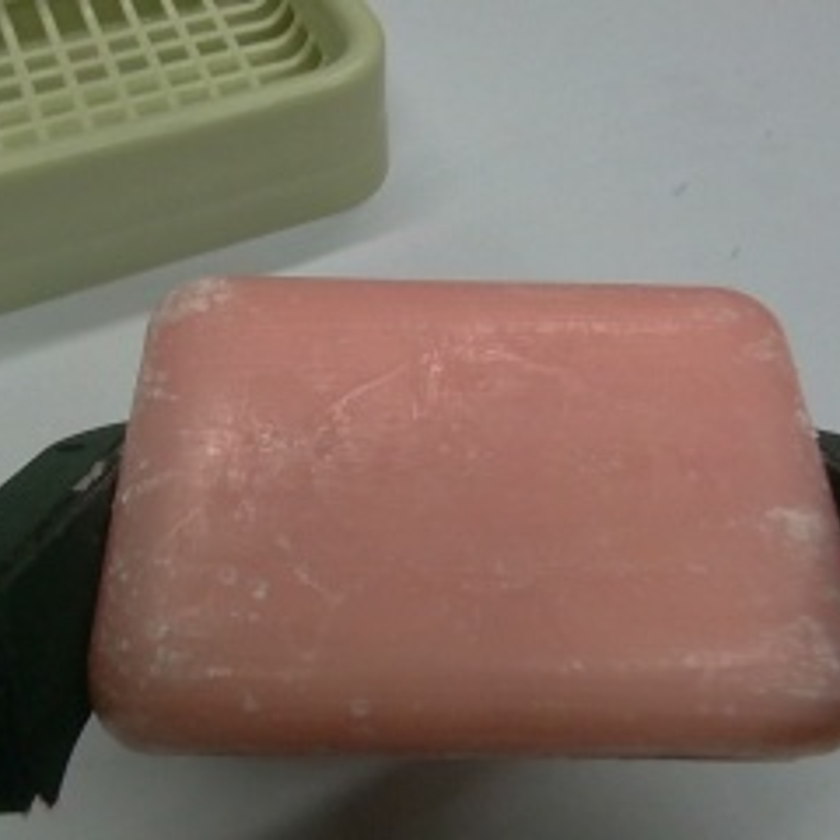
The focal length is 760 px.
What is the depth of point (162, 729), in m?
0.066
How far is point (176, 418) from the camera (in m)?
0.078
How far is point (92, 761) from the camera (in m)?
0.117
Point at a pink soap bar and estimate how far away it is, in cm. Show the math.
Position in the image: (477, 544)
Opposite edges: (112, 513), (839, 523)
Size in the image = sqrt((839 - 112)^2 + (523 - 513)^2) = 727 px
Real size ≈ 7.2 cm
Distance from the camera = focal length * real size / size in the image = 760 * 7.2 / 727 = 7.5 cm
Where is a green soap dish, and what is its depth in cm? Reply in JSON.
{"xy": [29, 148], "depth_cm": 14.0}
